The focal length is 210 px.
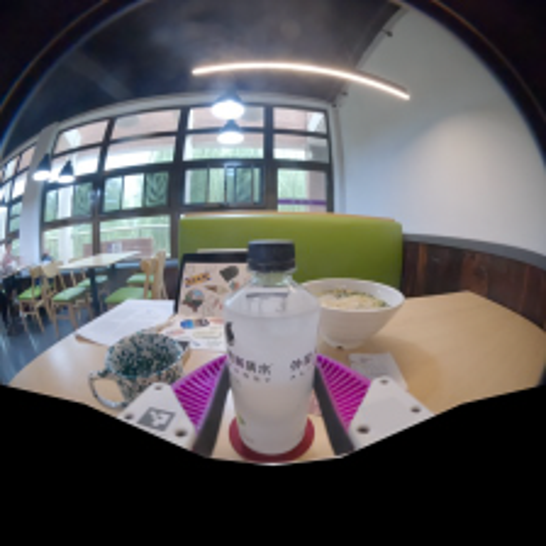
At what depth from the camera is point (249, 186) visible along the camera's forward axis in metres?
2.839

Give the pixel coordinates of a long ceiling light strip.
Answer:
[301, 67]

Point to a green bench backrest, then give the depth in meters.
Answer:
(330, 244), 1.097 meters

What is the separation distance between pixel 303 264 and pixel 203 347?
0.824 m

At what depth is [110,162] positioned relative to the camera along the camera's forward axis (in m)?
2.137

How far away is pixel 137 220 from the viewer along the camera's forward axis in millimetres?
2562

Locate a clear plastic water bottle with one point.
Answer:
[271,354]

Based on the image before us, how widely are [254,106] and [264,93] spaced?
11.28 inches

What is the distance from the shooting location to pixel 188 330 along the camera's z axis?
16.35 inches

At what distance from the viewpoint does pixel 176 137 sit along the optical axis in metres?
2.422

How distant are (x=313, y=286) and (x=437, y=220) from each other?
1.330 m

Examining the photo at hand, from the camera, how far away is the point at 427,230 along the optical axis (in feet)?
4.082

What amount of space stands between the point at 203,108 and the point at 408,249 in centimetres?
332.9

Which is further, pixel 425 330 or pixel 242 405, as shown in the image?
pixel 425 330

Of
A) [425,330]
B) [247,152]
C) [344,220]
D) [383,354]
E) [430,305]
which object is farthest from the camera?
[247,152]

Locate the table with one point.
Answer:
(452,342)

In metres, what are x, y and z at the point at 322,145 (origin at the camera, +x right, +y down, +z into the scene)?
(0.764, -1.992, 2.858)

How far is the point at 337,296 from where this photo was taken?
0.392 meters

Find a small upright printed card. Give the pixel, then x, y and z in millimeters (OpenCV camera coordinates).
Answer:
[210,288], at (-163, 44, 530)

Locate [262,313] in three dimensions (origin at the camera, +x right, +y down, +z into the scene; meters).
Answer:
(-0.006, 0.021, 0.106)

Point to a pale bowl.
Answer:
[352,308]

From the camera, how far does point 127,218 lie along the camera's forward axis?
2497mm

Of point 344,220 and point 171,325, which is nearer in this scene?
point 171,325
